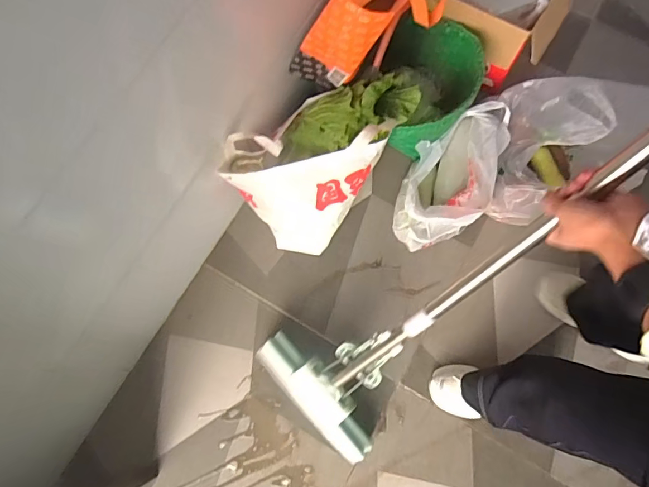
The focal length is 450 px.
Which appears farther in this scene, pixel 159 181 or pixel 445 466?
pixel 159 181

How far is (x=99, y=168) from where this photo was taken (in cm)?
110.5

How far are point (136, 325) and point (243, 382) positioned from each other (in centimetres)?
30.2

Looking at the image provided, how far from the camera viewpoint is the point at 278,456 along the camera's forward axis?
1.088 meters

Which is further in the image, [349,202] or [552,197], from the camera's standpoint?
[349,202]

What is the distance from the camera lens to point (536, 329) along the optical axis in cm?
112.6

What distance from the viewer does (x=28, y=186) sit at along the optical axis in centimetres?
104.4

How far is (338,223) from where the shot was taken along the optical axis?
3.592 feet

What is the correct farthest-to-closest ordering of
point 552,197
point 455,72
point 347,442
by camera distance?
point 455,72 → point 347,442 → point 552,197

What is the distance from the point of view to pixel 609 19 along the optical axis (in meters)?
1.398

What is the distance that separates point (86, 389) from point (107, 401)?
2.33 inches

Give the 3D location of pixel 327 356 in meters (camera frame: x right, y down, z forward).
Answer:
(0.007, 0.283, 1.123)

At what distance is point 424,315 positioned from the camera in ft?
2.222

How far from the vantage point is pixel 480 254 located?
3.829ft

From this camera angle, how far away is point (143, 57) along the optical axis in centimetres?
100.8

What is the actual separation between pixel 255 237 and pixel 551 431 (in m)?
0.809

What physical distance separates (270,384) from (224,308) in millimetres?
233

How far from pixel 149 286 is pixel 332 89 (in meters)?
0.661

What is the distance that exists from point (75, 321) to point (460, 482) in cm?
98.5

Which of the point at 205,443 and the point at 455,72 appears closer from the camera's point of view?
the point at 205,443

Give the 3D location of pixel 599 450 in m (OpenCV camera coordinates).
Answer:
(0.372, 0.280, 0.604)

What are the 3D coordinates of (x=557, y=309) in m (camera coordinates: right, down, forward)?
(0.581, 0.165, 1.113)

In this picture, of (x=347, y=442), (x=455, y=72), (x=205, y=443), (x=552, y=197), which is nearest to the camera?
(x=552, y=197)
